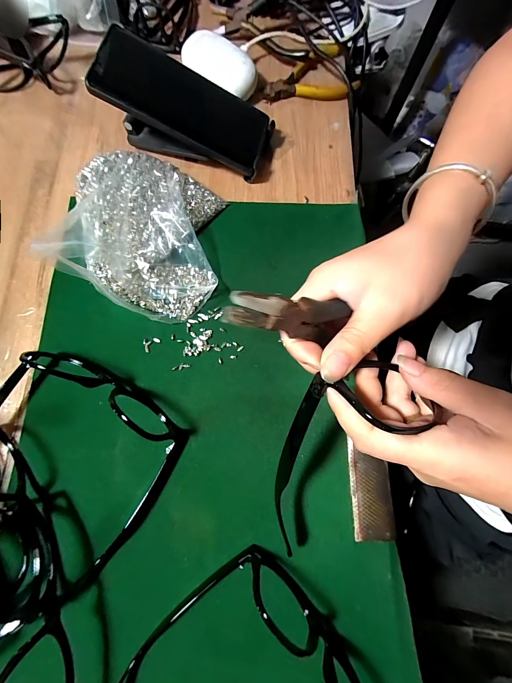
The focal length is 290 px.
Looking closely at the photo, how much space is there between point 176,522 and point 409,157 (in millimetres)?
849

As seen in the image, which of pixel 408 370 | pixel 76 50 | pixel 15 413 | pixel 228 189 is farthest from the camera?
pixel 76 50

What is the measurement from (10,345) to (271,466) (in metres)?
0.269

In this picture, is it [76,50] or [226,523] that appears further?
[76,50]

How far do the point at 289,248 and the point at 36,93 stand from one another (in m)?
0.367

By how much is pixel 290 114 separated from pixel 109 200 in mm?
236

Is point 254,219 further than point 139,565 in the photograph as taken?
Yes

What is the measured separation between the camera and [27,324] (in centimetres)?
27.6

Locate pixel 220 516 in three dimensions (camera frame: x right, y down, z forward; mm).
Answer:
(-29, 144, 237)

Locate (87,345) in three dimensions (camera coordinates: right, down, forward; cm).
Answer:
(-16.1, 0.4, 27.3)

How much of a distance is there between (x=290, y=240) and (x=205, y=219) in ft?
0.298

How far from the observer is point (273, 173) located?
0.320 m

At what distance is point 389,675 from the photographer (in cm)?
20.7

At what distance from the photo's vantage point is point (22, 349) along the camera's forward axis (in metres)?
0.270

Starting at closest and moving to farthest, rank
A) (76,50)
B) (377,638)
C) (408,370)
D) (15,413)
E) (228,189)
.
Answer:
(408,370)
(377,638)
(15,413)
(228,189)
(76,50)

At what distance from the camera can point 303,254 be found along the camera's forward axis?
0.970ft

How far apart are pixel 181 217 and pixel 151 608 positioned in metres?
0.332

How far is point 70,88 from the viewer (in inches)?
13.84

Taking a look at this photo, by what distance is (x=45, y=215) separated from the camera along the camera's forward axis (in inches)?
12.08

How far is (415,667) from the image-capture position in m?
0.208

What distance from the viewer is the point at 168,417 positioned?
0.839 feet

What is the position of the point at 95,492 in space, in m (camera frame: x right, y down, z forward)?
(-0.135, 0.127, 0.241)
